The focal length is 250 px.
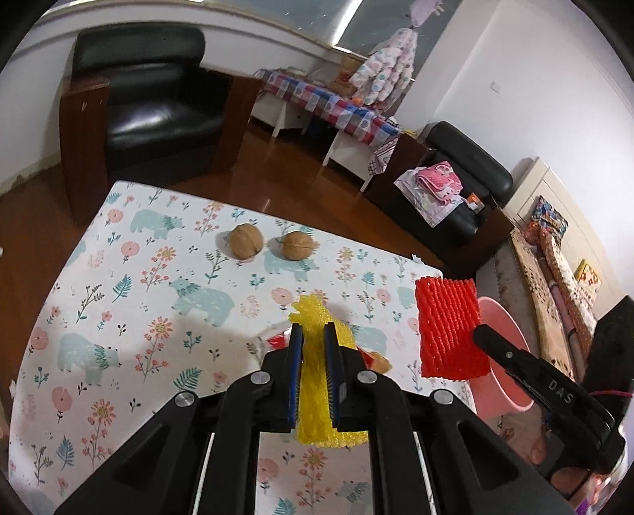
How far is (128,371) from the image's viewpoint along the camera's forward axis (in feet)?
0.443

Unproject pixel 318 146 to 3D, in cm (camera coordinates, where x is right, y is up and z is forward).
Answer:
(1.6, 99.4, 205.4)

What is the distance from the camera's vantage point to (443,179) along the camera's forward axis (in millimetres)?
1362

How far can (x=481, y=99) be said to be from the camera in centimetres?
139.0

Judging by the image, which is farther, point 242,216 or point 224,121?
point 224,121

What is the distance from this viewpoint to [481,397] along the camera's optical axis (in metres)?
0.245

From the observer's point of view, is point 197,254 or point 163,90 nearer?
point 197,254

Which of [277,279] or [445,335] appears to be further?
[277,279]

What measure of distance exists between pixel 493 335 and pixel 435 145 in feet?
6.352

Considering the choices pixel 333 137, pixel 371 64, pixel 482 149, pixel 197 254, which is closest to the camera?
pixel 197 254

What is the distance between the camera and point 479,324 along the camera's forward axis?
173 mm

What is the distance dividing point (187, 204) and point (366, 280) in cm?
24.6

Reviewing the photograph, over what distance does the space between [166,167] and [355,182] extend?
1.321 meters

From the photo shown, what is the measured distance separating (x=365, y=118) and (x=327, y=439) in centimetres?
168.0

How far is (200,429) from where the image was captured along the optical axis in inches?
2.06

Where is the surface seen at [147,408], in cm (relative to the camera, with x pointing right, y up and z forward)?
(-12.6, -11.0, 12.4)

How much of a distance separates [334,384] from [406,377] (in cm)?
21.3

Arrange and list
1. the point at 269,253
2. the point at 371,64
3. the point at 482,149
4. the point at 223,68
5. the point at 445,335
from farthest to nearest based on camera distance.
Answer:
the point at 482,149 → the point at 371,64 → the point at 223,68 → the point at 269,253 → the point at 445,335

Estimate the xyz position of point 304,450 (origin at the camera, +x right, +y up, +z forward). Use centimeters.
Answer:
(-0.9, -15.3, 15.2)

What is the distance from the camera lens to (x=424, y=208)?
1378 mm

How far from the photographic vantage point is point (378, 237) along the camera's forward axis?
4.550ft

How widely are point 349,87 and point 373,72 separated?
24.7cm

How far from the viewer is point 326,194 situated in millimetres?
1502
